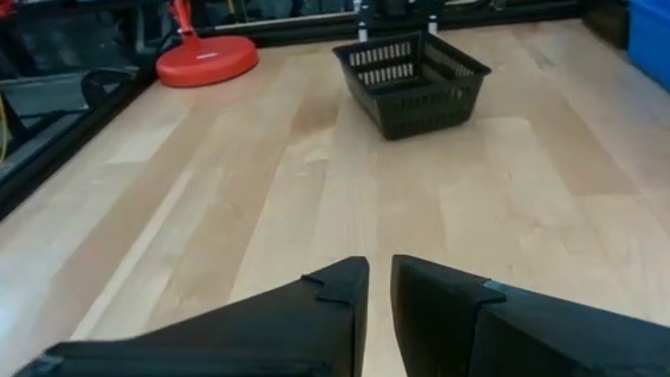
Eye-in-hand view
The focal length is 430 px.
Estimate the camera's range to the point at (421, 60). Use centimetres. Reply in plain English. Along the camera's viewing axis, the point at (421, 60) is 50.8 cm out.
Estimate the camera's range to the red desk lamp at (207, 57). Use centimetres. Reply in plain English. Along the camera's viewing axis, the red desk lamp at (207, 57) is 60.6 cm out.
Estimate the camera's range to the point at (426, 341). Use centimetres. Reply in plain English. Along the camera's viewing axis, the point at (426, 341) is 7.6 cm out.
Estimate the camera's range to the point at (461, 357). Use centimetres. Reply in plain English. Along the camera's viewing axis, the point at (461, 357) is 6.2 cm out.
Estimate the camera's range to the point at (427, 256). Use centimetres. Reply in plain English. Along the camera's viewing axis, the point at (427, 256) is 28.7 cm out.
